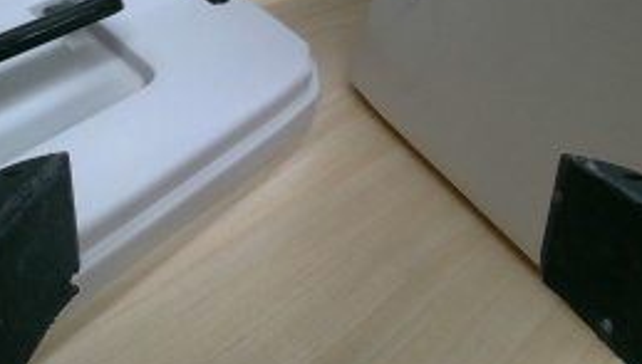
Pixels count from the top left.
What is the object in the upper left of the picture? A white plastic case or box with a black handle-like bar
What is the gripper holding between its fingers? Nothing
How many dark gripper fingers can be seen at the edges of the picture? Two
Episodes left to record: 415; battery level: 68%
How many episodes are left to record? 415 episodes
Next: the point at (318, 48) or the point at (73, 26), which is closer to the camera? the point at (73, 26)
